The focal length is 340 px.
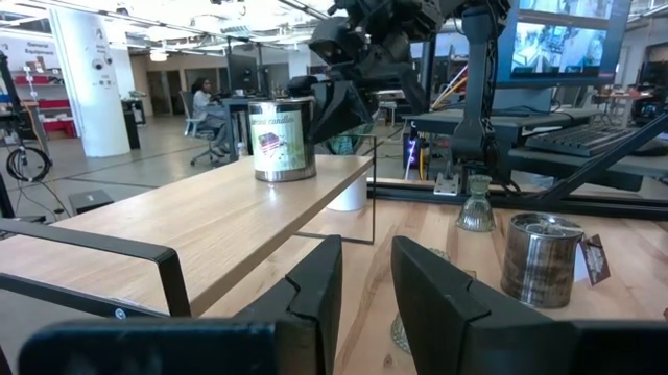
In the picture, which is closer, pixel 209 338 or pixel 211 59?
pixel 209 338

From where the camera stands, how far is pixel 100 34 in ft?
11.719

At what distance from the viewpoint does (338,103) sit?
37.7 centimetres

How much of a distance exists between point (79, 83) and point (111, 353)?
459.8 cm

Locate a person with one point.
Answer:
(204,104)

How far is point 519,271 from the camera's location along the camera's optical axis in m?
0.382

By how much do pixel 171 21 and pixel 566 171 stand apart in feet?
14.973

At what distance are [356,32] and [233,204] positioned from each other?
0.224 m

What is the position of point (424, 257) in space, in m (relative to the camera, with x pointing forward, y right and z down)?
(0.087, 0.022, 0.017)

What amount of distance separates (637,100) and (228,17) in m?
4.512

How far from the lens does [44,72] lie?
3.980 meters

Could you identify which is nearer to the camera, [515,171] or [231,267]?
[231,267]

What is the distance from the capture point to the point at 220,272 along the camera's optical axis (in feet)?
0.669

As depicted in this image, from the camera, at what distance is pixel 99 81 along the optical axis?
3.616 metres

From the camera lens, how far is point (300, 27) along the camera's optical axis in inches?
160.87

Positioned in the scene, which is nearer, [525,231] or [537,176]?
[525,231]

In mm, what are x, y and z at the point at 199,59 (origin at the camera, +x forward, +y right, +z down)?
(4281, -1746, -1673)

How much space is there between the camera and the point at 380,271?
1.536 ft
